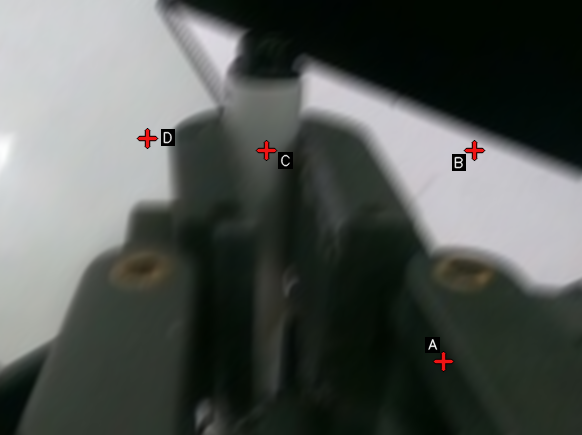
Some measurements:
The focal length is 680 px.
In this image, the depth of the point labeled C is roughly 10 cm.
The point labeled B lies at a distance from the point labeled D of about 24 cm.
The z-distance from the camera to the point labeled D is 22 cm.
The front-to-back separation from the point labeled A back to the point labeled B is 33 cm.
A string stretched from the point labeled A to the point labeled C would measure 5 cm.
